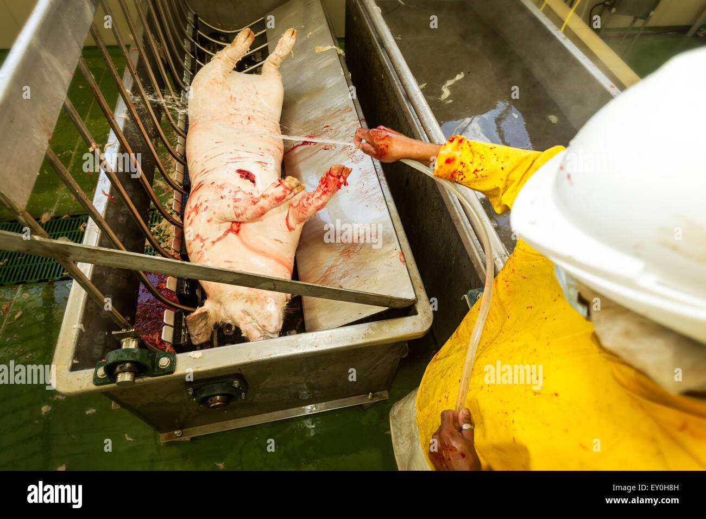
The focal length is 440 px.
Question: how far is the point at (322, 57) from the pig carcass near (245, 190) in real life
Answer: Close to 1.10 meters.

Question: Tell me how far into the scene the pig carcass near (245, 190) sits, measured from the camera.
Answer: The pig carcass near (245, 190) sits about 1.83 meters away.

Question: What's the camera's distance to the point at (30, 280)?
Answer: 2.46 meters.

